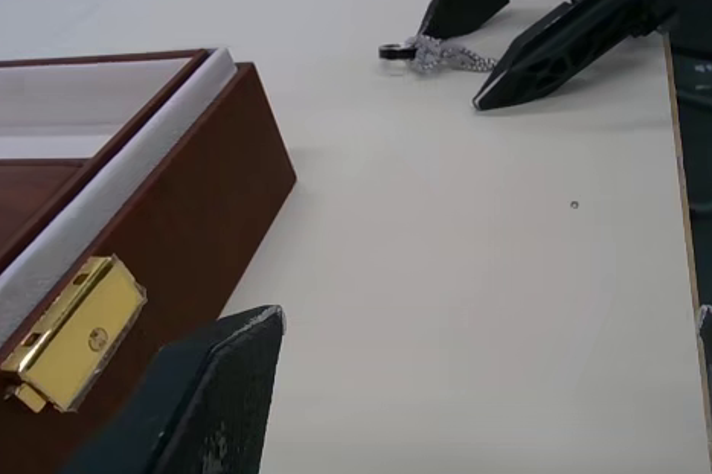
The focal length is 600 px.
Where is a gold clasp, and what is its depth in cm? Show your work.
Pixel: (76, 345)
Endpoints: (28, 404), (122, 262)
Span in pixels = sqrt((122 - 28)^2 + (404 - 262)^2) = 170 px
True span: about 3.7 cm
Depth = focal length * true span / span in pixels = 600 * 3.7 / 170 = 13.1 cm
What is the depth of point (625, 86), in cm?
24.9
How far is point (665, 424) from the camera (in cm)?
14.2
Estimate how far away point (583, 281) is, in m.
0.178
